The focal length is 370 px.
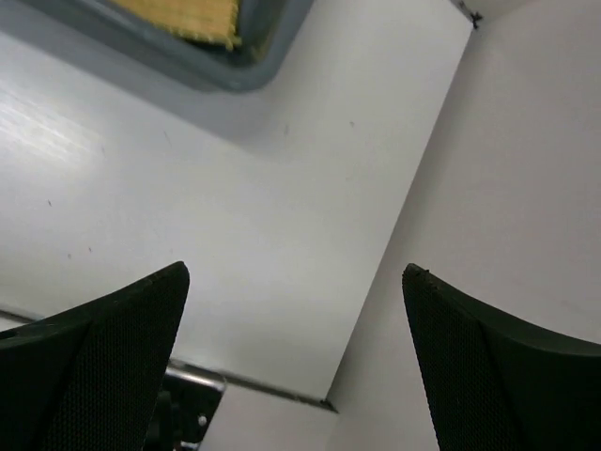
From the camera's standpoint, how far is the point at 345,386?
1.880 ft

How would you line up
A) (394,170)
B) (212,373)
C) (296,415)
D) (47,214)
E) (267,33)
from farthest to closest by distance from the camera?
(394,170), (296,415), (212,373), (47,214), (267,33)

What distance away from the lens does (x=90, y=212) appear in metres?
0.417

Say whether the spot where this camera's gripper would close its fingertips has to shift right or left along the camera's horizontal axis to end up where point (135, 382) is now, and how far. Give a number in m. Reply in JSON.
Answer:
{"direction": "left", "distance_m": 0.044}

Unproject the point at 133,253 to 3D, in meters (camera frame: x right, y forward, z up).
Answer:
(-0.210, 0.439, -0.036)

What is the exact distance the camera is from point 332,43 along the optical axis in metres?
0.539

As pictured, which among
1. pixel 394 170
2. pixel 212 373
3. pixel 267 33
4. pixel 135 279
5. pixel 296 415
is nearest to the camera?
pixel 267 33

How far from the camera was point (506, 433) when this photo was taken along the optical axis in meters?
0.073

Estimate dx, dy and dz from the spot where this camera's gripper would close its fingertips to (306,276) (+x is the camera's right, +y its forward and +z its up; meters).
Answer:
(0.003, 0.388, -0.059)

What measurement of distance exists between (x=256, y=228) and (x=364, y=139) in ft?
0.716

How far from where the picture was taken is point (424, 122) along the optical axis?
617 millimetres

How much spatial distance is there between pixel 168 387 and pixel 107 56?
397 mm

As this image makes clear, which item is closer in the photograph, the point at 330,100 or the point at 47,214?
the point at 47,214

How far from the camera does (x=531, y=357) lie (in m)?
0.062

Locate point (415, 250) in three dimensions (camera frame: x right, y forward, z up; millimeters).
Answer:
(168, 579, -43)

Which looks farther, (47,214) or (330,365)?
(330,365)

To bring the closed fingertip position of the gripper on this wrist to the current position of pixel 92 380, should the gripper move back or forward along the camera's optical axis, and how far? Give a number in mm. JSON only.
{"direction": "back", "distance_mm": 66}

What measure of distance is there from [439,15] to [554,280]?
0.479m

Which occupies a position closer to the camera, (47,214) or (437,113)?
(47,214)

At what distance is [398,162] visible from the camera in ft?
1.960

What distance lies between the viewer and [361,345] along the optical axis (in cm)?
58.2

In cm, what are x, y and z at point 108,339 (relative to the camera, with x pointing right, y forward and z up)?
(-4.9, 9.0, -2.9)

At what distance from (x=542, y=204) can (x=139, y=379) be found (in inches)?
18.39

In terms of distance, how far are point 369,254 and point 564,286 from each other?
267 millimetres

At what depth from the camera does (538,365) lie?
0.060 m

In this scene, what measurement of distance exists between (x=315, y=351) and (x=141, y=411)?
46.5cm

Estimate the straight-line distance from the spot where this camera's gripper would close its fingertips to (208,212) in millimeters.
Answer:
349
